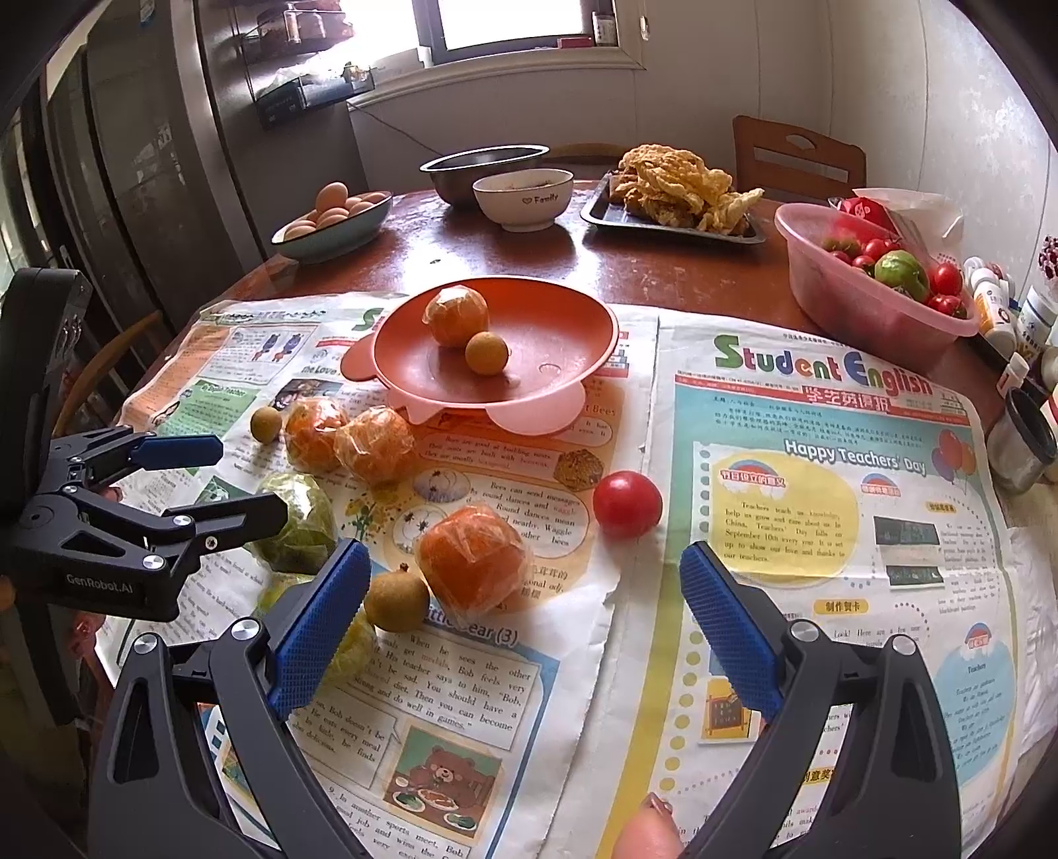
[request] On the image's horizontal axis, does the red tomato at column 627, row 503 fall left or right of the small brown longan?
[reply] Right.
[request] Based on the photo, is the red tomato at column 627, row 503 too wide to grip with fingers that open to 0.7 in? Reply YES or NO.
[reply] YES.
